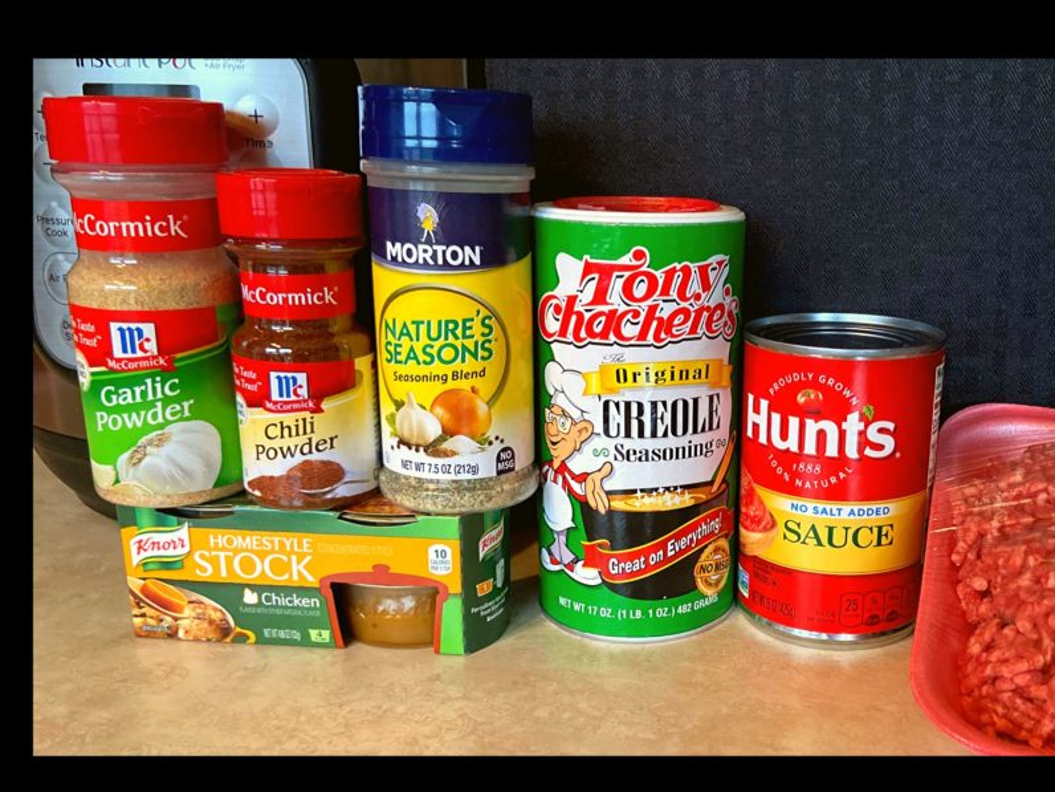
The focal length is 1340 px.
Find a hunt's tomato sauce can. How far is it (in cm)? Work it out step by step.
Location: (836, 474)
Edges: (826, 642), (847, 313)
Apparent span = √((847 - 826)² + (642 - 313)²) = 330 px
Actual span ≈ 12.1 cm
Distance = focal length × actual span / apparent span = 1340 × 12.1 / 330 = 49.1 cm
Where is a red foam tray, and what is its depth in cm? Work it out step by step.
Location: (940, 540)
Edges: (929, 717), (1021, 405)
Apparent span = √((1021 - 929)² + (717 - 405)²) = 325 px
Actual span ≈ 11.9 cm
Distance = focal length × actual span / apparent span = 1340 × 11.9 / 325 = 49.1 cm
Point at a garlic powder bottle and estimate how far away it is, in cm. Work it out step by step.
Location: (150, 296)
Edges: (130, 97), (170, 504)
Apparent span = √((170 - 130)² + (504 - 97)²) = 409 px
Actual span ≈ 14.3 cm
Distance = focal length × actual span / apparent span = 1340 × 14.3 / 409 = 46.9 cm
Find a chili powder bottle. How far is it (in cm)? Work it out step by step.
Location: (300, 338)
Edges: (285, 170), (316, 507)
Apparent span = √((316 - 285)² + (507 - 170)²) = 338 px
Actual span ≈ 11.9 cm
Distance = focal length × actual span / apparent span = 1340 × 11.9 / 338 = 47.2 cm
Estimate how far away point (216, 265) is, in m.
0.48
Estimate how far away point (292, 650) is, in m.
0.49
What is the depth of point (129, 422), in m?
0.47
